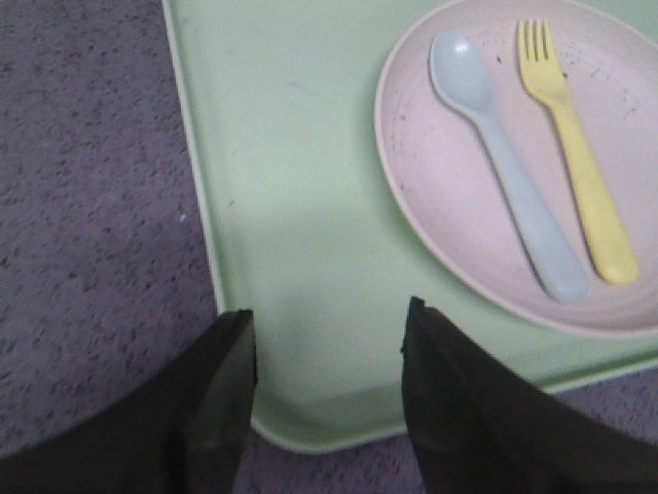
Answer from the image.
Pixel x=327, y=454 is at a depth of two hundred seven millimetres.
Of pixel x=380, y=29 and pixel x=611, y=345, the shallower in depth is pixel x=611, y=345.
By my estimate, pixel x=98, y=223 is two hundred twenty-five millimetres from the camera.
Between pixel x=98, y=223 and pixel x=72, y=256, the distance is eighteen millimetres.
The depth at pixel x=139, y=142 is two hundred forty-three millimetres.
In camera coordinates, pixel x=622, y=331 has a depth of two hundred eighteen millimetres.
Pixel x=72, y=256 has a depth from the camera of two hundred eighteen millimetres.
Taking depth into account, pixel x=139, y=142 and pixel x=327, y=454 are one hundred sixty-five millimetres apart.
